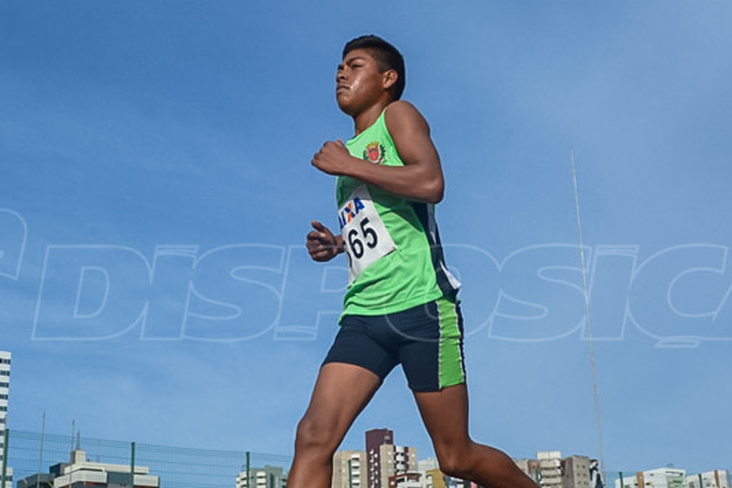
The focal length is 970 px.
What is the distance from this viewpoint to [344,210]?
4.13 m

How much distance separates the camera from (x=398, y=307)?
3768mm

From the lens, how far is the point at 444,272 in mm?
3932

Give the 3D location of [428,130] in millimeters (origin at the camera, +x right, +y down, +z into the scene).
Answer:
(259, -464, 4002)

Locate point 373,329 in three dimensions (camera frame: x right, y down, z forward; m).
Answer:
(0.03, 0.33, 3.74)

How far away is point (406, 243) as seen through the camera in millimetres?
3920

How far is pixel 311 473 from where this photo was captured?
3473mm

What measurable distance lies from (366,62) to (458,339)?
1356 mm

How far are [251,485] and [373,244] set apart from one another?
642 inches

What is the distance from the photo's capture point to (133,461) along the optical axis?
17855 millimetres

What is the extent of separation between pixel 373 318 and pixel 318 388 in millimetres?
355

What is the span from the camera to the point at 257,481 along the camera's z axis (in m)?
19.7

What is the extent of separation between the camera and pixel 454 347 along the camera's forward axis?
374cm

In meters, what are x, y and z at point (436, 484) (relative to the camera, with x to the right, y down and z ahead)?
(3.81, 12.94, 51.42)

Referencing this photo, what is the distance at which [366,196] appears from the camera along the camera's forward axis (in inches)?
158
